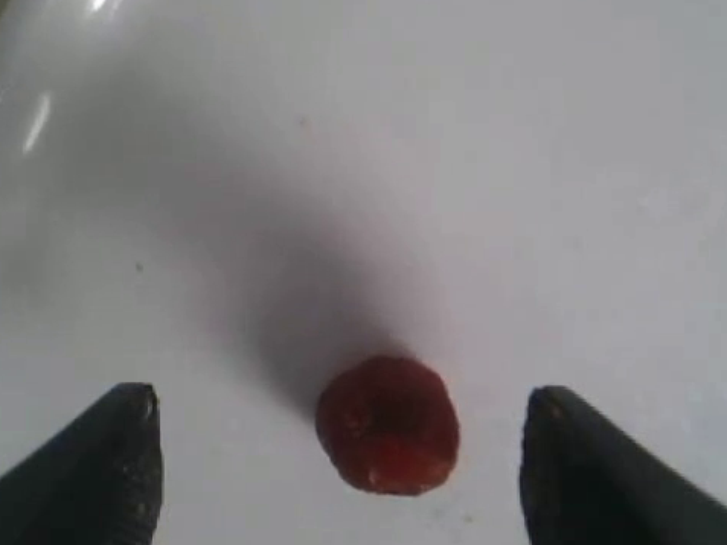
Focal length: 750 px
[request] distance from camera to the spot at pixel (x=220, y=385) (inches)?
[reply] 5.9
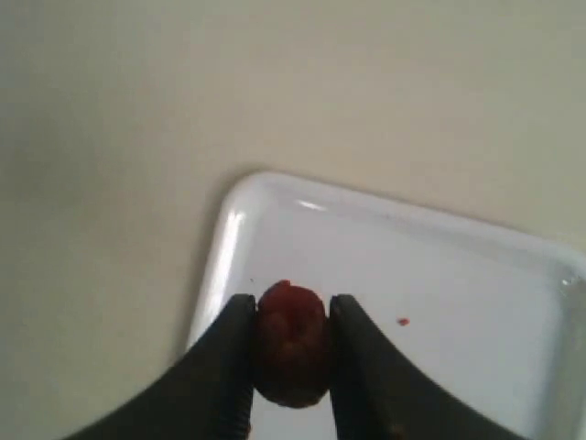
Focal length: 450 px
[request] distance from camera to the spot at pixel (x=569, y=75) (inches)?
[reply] 8.0
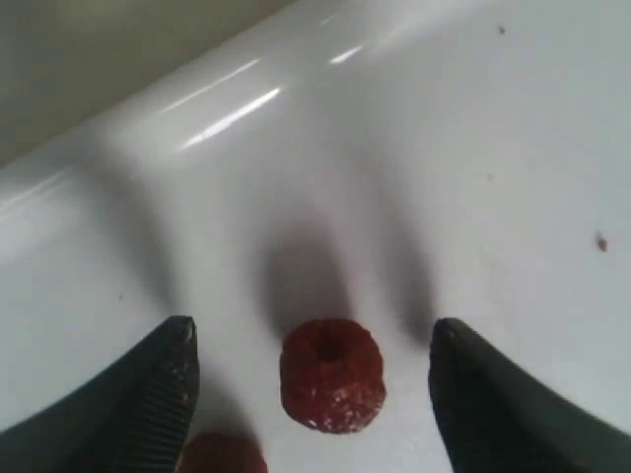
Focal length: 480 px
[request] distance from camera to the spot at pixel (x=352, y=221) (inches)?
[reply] 5.0
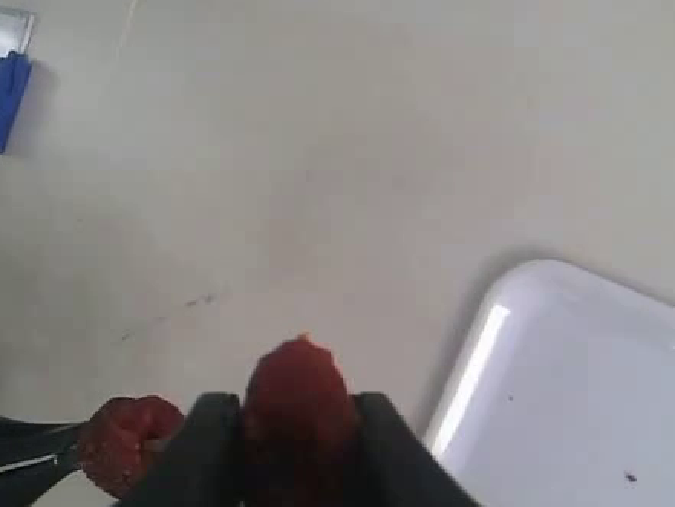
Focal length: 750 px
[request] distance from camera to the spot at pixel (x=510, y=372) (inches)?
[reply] 13.0
